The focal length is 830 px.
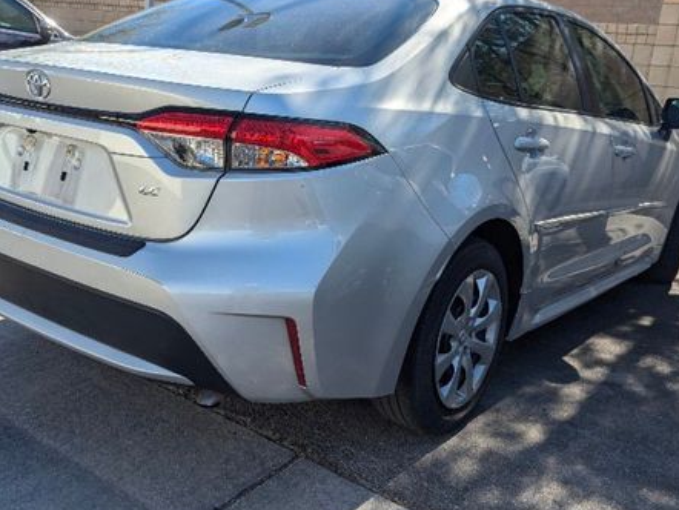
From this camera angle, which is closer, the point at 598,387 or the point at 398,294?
the point at 398,294

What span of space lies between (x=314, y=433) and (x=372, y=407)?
1.00 feet

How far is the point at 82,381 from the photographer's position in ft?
11.0

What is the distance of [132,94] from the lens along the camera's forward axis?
247 centimetres

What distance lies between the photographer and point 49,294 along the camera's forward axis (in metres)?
2.65

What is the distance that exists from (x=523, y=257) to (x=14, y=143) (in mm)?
1995

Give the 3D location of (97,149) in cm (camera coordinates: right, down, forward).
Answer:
(-76, -33, 254)

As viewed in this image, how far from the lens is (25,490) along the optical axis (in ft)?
8.53

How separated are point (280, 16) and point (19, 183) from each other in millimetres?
1187

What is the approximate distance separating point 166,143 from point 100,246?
1.27ft

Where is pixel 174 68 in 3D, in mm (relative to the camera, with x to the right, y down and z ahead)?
(-534, -603, 2625)

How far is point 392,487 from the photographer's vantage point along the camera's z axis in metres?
2.83

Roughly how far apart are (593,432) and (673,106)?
7.03 ft

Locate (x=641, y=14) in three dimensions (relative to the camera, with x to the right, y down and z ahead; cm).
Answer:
(609, -486, 1690)

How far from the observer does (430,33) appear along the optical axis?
297 cm

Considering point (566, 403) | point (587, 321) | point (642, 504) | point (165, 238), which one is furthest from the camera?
point (587, 321)

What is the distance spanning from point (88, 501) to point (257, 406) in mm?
878

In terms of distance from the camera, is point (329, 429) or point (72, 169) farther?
point (329, 429)

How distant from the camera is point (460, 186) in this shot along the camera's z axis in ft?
9.38

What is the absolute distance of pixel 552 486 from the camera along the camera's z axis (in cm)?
296

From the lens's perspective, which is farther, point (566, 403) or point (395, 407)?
point (566, 403)

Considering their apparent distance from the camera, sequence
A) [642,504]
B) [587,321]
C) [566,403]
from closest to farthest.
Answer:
[642,504]
[566,403]
[587,321]

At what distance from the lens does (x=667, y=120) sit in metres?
4.66
